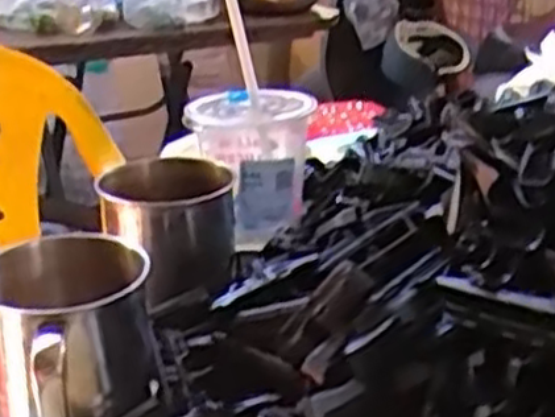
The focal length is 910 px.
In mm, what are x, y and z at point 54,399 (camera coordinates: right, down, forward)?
(-108, 92, 444)

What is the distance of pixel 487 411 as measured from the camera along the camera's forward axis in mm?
386

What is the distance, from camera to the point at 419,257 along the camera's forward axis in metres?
0.47

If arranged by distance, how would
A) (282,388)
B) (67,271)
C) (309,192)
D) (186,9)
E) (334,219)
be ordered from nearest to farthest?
1. (282,388)
2. (67,271)
3. (334,219)
4. (309,192)
5. (186,9)

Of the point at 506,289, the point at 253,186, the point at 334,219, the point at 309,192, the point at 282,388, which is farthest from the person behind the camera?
the point at 309,192

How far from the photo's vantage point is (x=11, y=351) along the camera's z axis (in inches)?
18.16

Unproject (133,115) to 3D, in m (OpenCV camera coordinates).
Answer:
(-0.383, -0.248, 2.407)

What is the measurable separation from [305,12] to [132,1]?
42.2 cm

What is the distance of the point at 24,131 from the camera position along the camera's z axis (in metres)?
1.53

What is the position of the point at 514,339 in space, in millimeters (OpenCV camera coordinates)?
(104, 57, 407)

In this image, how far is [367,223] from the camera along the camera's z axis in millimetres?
533

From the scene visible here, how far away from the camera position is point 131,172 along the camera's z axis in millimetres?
636

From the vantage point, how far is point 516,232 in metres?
0.43

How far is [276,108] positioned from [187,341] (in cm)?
19.9

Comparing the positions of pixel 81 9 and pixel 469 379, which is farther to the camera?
pixel 81 9

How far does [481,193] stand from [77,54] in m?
1.44

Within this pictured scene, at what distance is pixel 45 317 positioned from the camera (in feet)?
1.46

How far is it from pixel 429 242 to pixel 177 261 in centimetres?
19.7

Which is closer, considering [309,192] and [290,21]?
[309,192]

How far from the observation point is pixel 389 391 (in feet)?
1.33

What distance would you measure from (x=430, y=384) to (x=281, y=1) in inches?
68.43

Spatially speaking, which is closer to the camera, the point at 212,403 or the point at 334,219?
the point at 212,403

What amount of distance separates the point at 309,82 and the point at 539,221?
2443 mm
